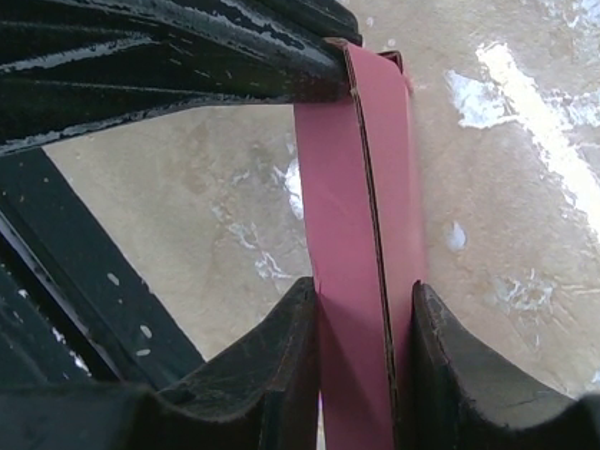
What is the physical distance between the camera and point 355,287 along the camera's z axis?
11.8 centimetres

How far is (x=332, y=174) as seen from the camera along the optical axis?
11.5 centimetres

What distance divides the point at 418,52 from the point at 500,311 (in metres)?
0.10

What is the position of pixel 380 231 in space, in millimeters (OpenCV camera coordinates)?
(16, 1, 113)

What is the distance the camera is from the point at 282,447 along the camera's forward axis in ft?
0.25

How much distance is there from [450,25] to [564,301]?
0.11m

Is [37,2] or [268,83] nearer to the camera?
[37,2]

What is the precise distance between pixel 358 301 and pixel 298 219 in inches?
3.68

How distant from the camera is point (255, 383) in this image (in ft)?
0.27

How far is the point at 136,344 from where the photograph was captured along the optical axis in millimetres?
247

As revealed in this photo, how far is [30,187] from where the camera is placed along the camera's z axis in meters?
0.23

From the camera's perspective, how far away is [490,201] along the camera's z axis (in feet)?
0.63

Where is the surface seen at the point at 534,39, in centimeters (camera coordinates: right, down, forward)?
(7.8, -6.2, 18.0)

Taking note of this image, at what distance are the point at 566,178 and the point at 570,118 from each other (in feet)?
0.07

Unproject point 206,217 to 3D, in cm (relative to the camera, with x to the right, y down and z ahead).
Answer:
(-3.4, -0.3, 21.6)

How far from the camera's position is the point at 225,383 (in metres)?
0.08

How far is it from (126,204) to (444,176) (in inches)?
4.69

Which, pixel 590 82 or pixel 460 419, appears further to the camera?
pixel 590 82

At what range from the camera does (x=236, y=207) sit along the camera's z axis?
0.699 ft

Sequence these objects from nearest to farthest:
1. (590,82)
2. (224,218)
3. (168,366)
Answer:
(590,82), (224,218), (168,366)

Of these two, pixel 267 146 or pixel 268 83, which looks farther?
pixel 267 146

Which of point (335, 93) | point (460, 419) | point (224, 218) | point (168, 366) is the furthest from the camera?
point (168, 366)

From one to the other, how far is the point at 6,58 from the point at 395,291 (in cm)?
8.0
